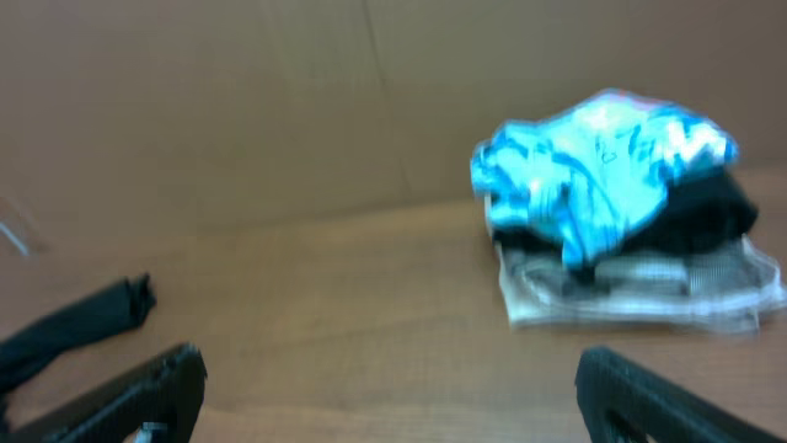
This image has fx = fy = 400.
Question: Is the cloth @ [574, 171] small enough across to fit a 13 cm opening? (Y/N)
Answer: N

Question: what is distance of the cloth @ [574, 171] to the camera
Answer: 38.4 cm

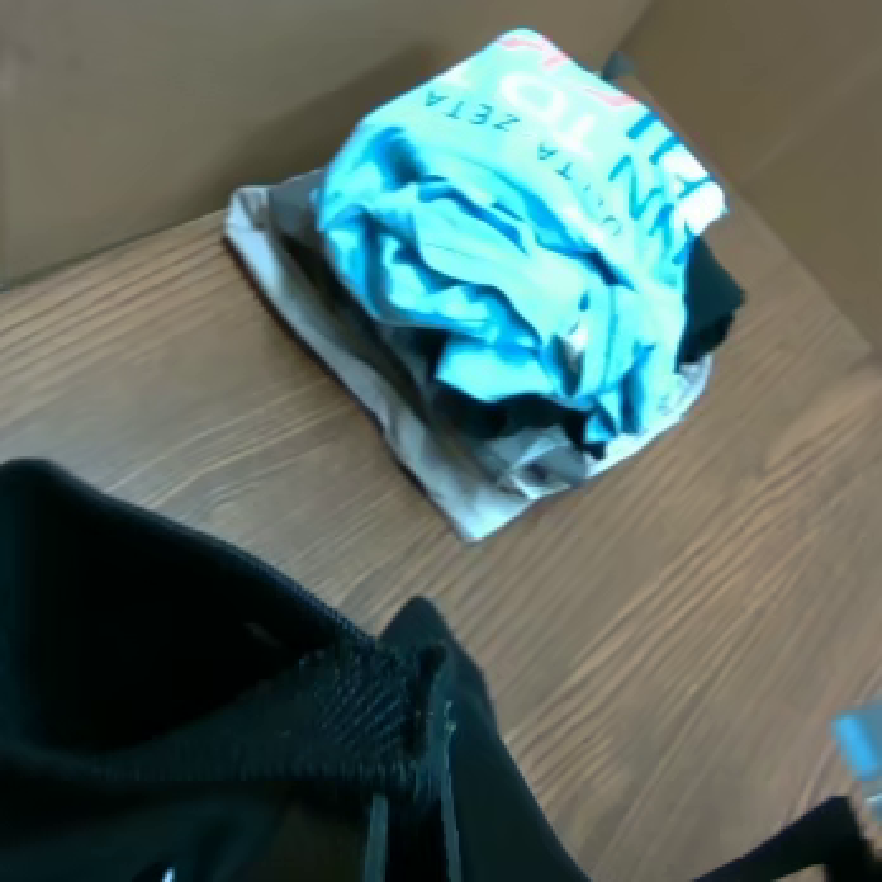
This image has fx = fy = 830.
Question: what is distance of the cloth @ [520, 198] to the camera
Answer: 45.3 cm

